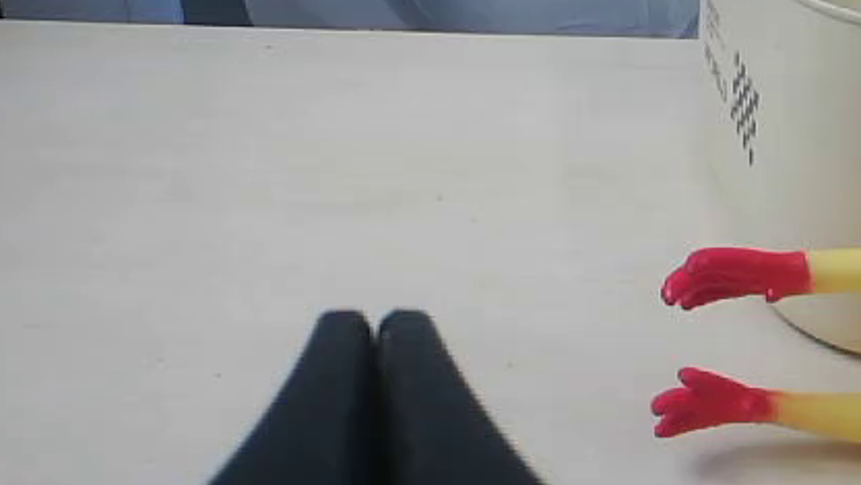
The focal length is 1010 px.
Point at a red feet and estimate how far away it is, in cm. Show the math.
Pixel: (711, 399)
Opposite edges: (653, 406), (759, 389)
Span in the image = sqrt((759 - 653)^2 + (406 - 389)^2) = 107 px
Actual span ≈ 3.8 cm
Distance = focal length * actual span / span in the image = 1010 * 3.8 / 107 = 35.9 cm
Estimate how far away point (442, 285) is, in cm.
45.1
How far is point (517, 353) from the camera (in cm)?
41.0
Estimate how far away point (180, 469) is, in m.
0.364
